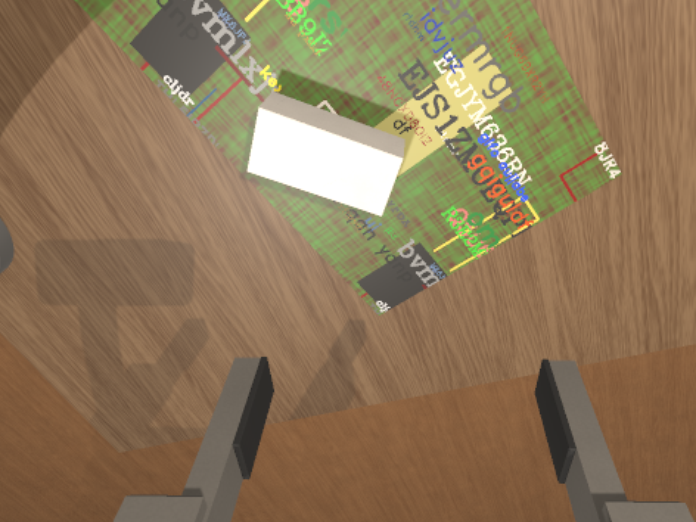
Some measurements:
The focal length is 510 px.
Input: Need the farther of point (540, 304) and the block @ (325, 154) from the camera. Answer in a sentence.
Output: For point (540, 304) versus the block @ (325, 154), the deeper object is point (540, 304).
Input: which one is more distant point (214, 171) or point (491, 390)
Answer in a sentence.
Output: Seen from the camera, of point (214, 171) and point (491, 390) the further one is point (491, 390).
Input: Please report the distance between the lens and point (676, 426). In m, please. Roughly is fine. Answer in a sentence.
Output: Looking through the camera, point (676, 426) is about 1.35 metres away.
